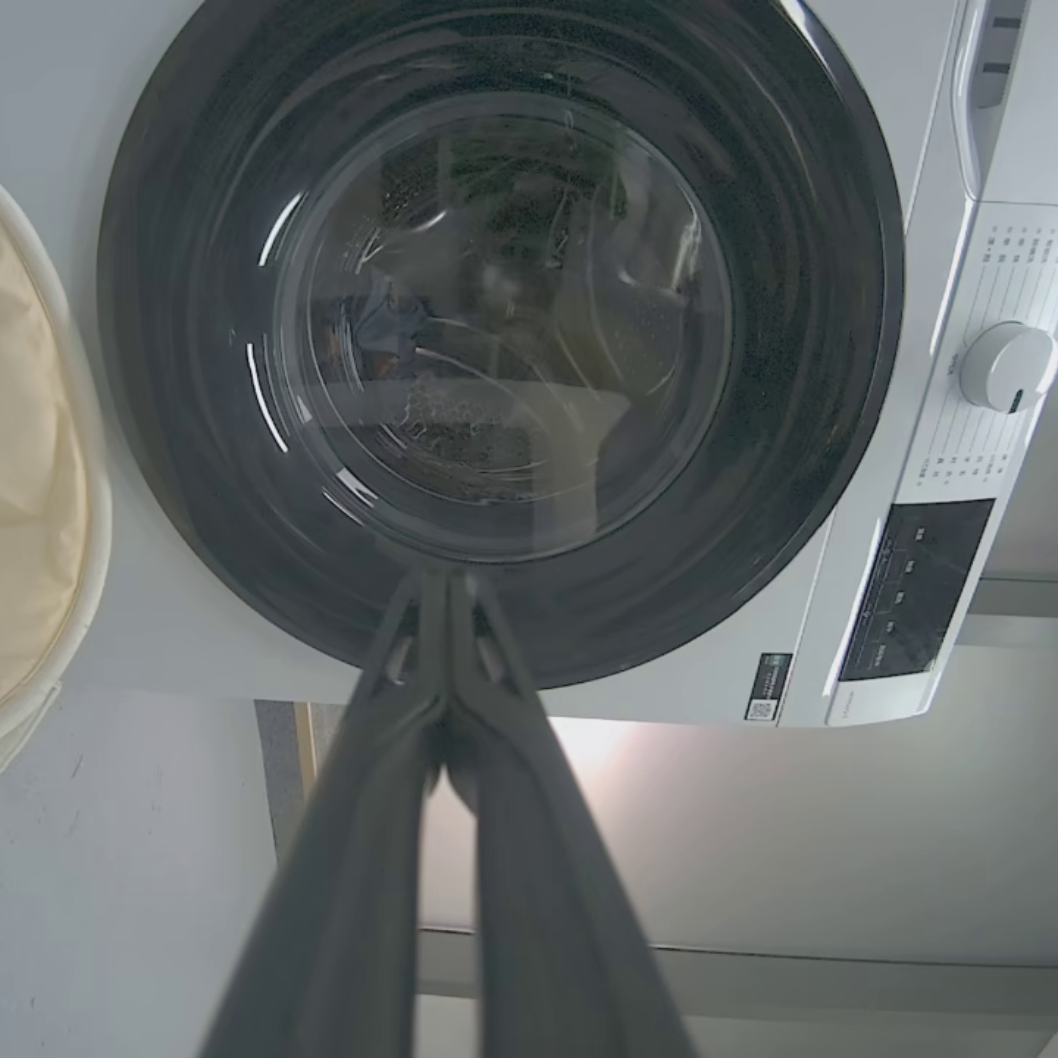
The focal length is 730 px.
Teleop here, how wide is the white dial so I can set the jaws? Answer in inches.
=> Close to 2 in.
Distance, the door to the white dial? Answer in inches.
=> They're about 20 in apart.
